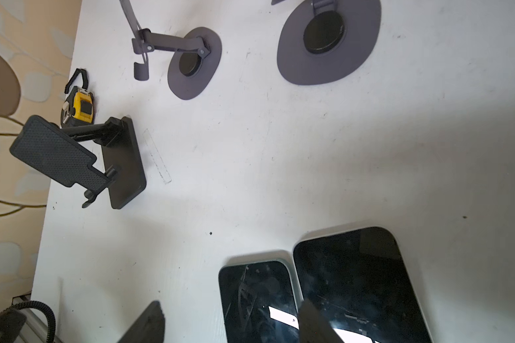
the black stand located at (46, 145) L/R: Left.
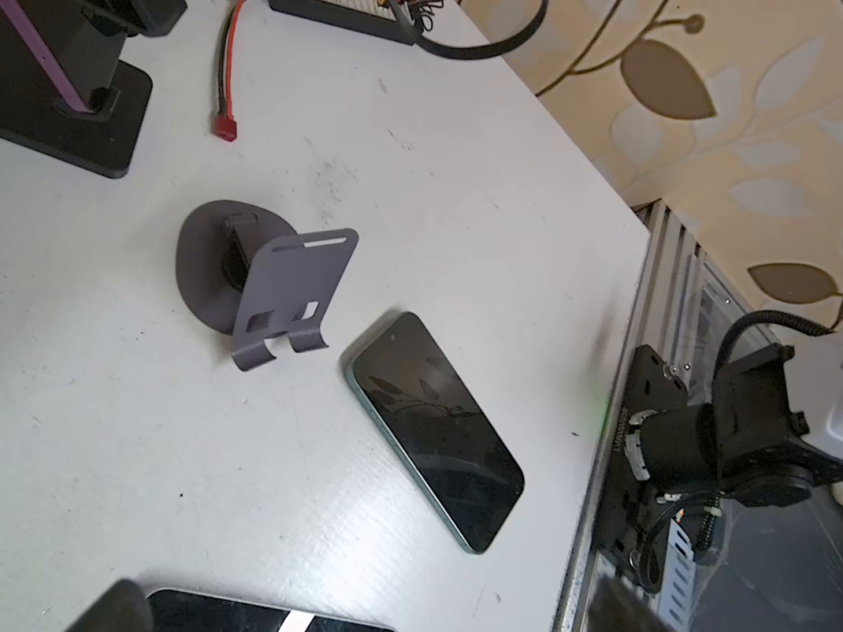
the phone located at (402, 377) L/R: Right.
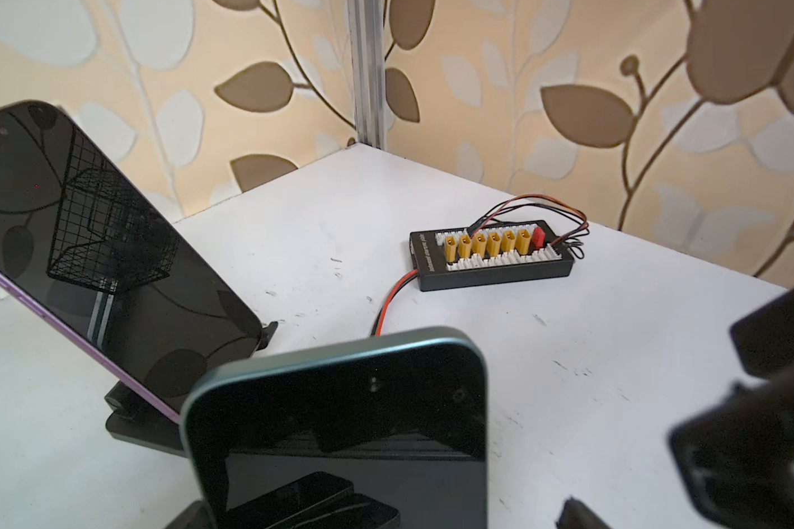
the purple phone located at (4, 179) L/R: Left.
